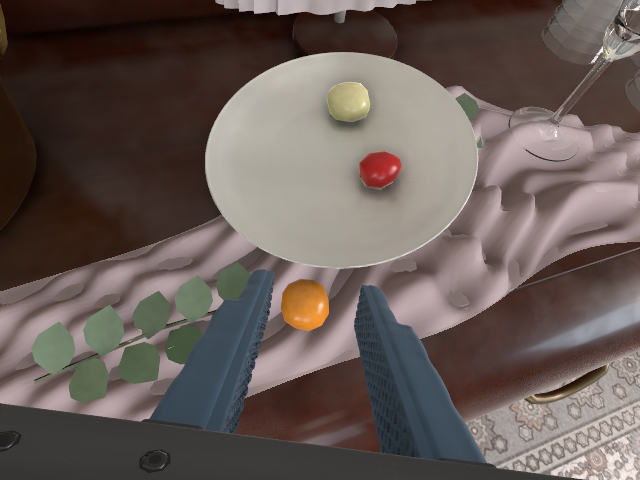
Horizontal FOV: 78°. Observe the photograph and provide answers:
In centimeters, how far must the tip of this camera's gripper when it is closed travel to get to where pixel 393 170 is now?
11.4

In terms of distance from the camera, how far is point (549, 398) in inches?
20.53

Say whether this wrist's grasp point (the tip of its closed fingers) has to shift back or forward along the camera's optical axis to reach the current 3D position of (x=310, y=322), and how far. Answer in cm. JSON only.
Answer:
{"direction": "forward", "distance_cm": 4.3}

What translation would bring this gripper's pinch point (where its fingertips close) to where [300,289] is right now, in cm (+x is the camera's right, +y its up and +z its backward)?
(-1.0, -0.1, -4.6)

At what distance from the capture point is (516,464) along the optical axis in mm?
1147

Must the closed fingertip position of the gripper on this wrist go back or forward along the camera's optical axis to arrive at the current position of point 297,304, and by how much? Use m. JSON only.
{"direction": "forward", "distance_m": 0.041}

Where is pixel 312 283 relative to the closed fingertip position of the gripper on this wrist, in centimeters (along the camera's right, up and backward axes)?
(-0.2, 0.3, -5.1)

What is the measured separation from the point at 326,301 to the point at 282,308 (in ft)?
0.094

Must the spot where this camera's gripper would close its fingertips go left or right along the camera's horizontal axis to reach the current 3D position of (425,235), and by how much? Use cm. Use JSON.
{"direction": "right", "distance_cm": 7.1}

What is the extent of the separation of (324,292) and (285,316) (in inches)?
1.18

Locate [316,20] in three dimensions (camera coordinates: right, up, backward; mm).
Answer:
(-4, 241, -434)

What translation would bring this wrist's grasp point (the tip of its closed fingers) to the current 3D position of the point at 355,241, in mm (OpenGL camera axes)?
(27, 30, -59)

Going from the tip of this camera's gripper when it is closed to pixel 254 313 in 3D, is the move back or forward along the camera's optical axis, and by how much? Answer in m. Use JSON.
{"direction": "back", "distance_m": 0.057}

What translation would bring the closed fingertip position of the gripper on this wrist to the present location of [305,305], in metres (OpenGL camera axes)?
(-0.006, -0.010, -0.041)

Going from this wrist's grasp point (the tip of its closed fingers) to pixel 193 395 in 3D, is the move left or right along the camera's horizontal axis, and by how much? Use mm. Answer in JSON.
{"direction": "left", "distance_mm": 28}

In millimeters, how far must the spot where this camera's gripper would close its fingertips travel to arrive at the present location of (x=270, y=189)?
115

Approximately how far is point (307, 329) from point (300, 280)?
0.032m

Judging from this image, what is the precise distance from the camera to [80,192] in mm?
315

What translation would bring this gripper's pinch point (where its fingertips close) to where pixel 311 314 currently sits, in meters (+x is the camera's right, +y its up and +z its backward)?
(-0.003, -0.016, -0.041)

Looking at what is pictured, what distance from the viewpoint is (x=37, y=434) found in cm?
6.5
